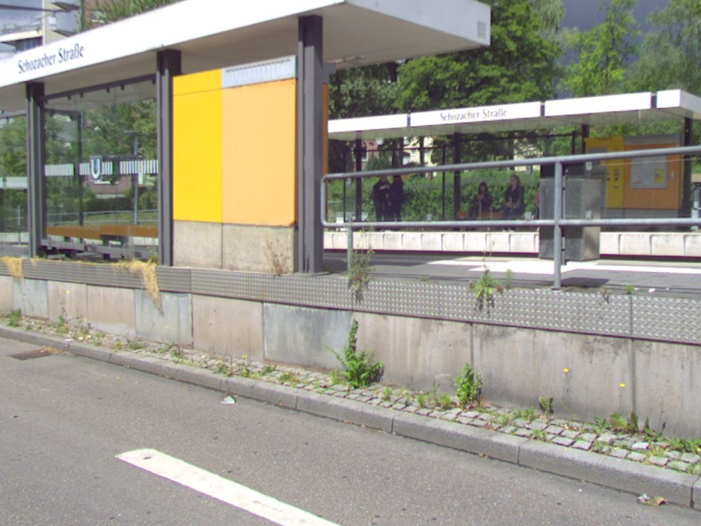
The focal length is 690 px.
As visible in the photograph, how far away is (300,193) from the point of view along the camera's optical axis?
6309 mm

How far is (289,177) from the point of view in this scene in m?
6.37

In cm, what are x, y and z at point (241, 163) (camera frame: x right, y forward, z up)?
(-108, 682, 96)

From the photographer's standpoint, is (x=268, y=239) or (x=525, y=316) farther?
(x=268, y=239)

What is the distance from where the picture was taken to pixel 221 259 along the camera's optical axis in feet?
23.5

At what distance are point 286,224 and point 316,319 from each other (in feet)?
3.01

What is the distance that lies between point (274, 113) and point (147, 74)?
2419 millimetres

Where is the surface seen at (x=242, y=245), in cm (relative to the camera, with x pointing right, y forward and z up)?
(-108, 691, 17)

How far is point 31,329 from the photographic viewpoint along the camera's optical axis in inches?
372

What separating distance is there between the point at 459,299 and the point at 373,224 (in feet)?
3.31

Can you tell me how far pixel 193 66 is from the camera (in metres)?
8.76

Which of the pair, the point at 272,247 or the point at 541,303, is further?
the point at 272,247

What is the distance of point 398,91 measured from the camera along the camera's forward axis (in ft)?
119

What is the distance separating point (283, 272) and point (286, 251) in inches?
7.5

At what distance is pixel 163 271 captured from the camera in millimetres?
7743

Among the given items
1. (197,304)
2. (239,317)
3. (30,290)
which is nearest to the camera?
(239,317)

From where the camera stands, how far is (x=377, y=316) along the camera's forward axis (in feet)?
18.7

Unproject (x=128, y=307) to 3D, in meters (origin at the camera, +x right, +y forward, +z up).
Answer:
(-2.68, 8.41, -0.51)

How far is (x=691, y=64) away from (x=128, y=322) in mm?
32511

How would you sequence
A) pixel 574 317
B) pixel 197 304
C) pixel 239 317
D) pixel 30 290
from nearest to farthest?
pixel 574 317 < pixel 239 317 < pixel 197 304 < pixel 30 290

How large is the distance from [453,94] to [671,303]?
31804 millimetres

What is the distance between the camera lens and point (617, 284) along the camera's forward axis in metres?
4.39

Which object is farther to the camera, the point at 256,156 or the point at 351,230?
the point at 256,156
